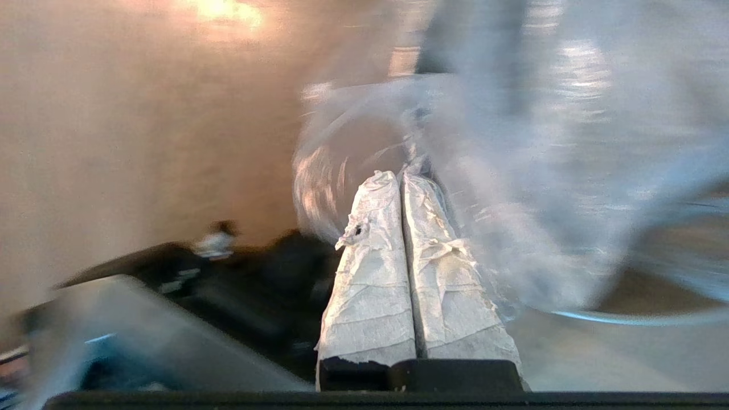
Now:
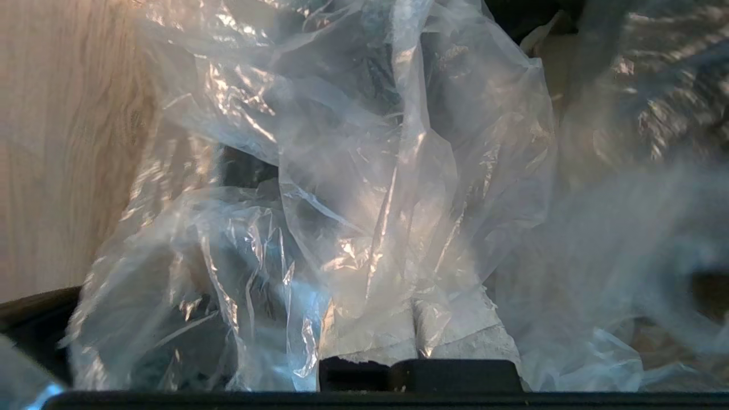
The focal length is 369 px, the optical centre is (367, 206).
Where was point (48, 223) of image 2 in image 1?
[102, 202]
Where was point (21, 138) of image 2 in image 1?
[72, 120]
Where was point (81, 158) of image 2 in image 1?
[133, 135]
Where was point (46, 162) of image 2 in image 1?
[98, 142]
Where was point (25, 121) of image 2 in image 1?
[76, 103]
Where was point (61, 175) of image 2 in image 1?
[114, 154]
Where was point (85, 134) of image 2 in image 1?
[137, 111]
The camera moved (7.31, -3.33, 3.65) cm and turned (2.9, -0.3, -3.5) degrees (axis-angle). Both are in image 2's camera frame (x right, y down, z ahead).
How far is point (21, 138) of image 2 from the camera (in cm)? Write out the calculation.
In image 1: (72, 120)
Lens distortion: small
With the camera's turn undone = (72, 120) rotated by (-2.9, 0.3, 3.5) degrees = (84, 122)
Disparity in x = 84 - 21 = 63 px
Pixels from centre = 84 - 367 = -283 px
Depth = (focal length * move right - pixels from centre * move ahead) / disparity = (369 * 7.31 - (-283) * 3.65) / 63 = (2697.39 - (-1032.95)) / 63 = 3730.34 / 63 = 59.2 cm
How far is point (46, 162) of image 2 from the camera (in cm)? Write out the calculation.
In image 1: (98, 142)
Lens distortion: small
With the camera's turn undone = (98, 142) rotated by (-2.9, 0.3, 3.5) degrees = (107, 145)
Disparity in x = 107 - 46 = 61 px
Pixels from centre = 107 - 367 = -260 px
Depth = (focal length * move right - pixels from centre * move ahead) / disparity = (369 * 7.31 - (-260) * 3.65) / 61 = (2697.39 - (-949)) / 61 = 3646.39 / 61 = 59.8 cm
